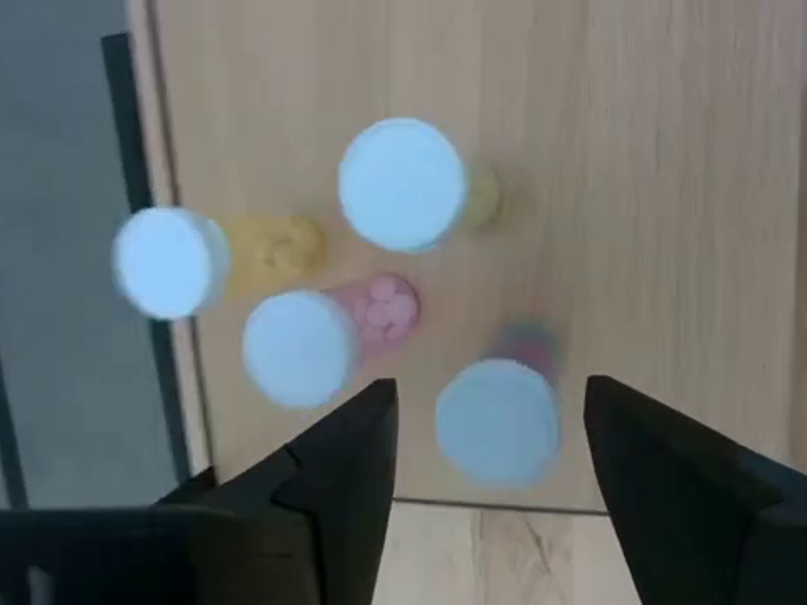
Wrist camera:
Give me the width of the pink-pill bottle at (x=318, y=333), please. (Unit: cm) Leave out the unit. 2.1
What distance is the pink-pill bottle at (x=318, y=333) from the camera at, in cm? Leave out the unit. 11.8
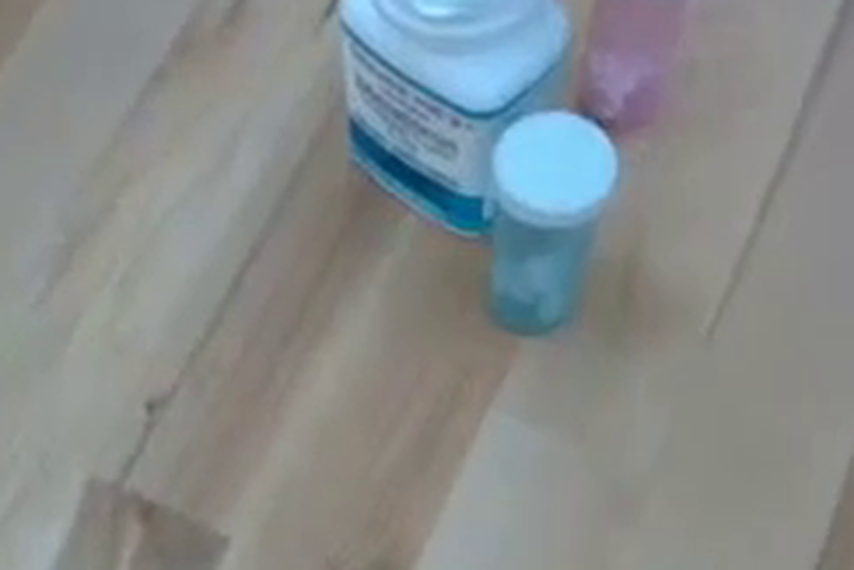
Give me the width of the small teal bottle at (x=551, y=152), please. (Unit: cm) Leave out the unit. 2.4
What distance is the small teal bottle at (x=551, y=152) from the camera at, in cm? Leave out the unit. 24.5
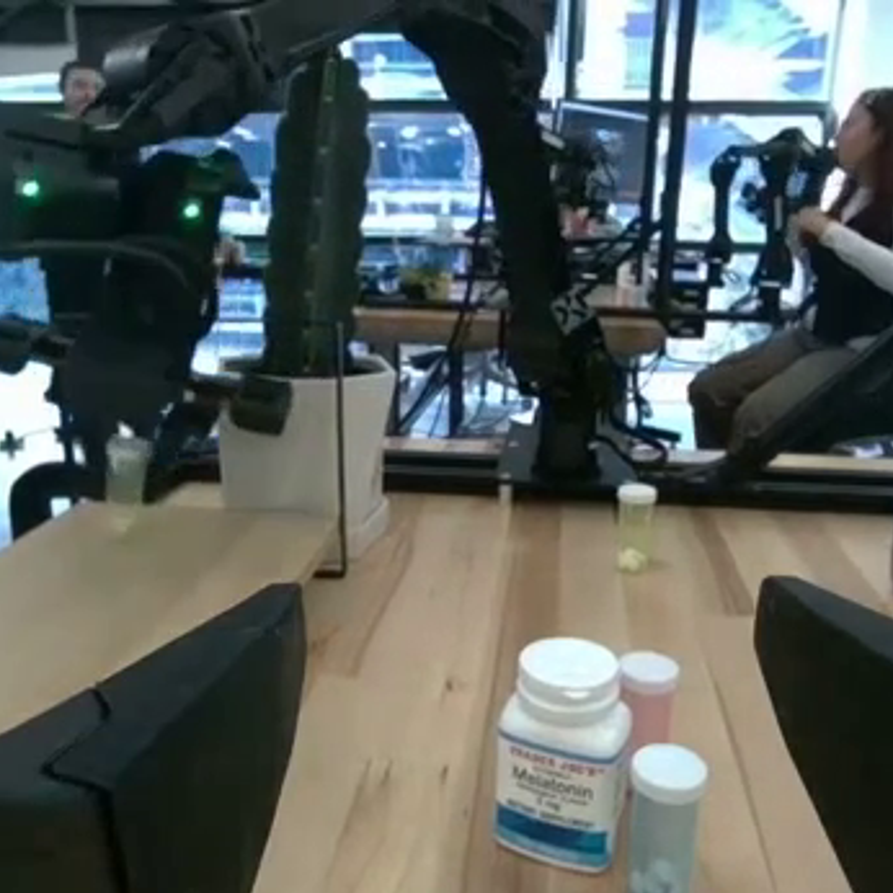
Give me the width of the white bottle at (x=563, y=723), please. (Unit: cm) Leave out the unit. 4.8
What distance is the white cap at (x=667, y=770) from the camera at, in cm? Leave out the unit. 29.7
